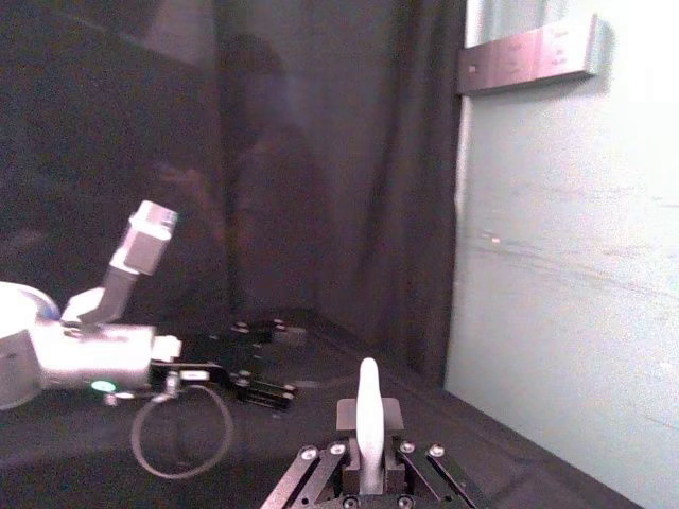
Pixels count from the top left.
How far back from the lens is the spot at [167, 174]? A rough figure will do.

~79 cm

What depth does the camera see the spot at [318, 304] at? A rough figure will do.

~97 cm

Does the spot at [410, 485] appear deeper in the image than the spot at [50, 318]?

no

